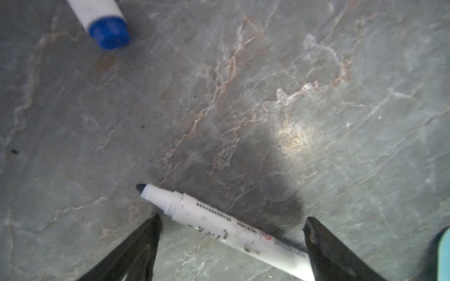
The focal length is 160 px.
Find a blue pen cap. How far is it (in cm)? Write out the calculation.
Location: (106, 29)
Endpoints: (93, 37), (126, 27)
Span in pixels = sqrt((126 - 93)^2 + (37 - 27)^2) = 34 px
Real span: about 1.3 cm
Depth = focal length * real span / span in pixels = 160 * 1.3 / 34 = 6.1 cm
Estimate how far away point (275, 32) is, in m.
0.071
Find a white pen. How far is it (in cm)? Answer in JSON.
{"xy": [188, 211], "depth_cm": 8.2}
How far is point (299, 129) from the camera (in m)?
0.085
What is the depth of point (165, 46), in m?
0.071
